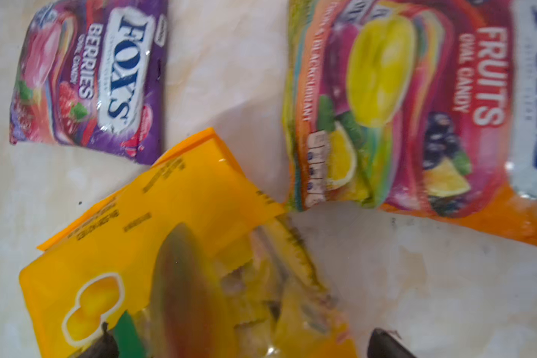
The yellow pouch at [203, 220] stays where it is. Does the orange fruit pouch at [440, 109] need to be moved left or right to reach it?
=> Left
what move in the camera's directions, left/right, up/down and forward/back, gets the orange fruit pouch at [440, 109] to where the purple pouch at [93, 73] is? Round it.
=> Left: 8in, up: 2in, forward: 3in
Does sliding the yellow pouch at [203, 220] across to the purple pouch at [93, 73] bring it closer to the camera or take it farther from the camera?
=> Farther
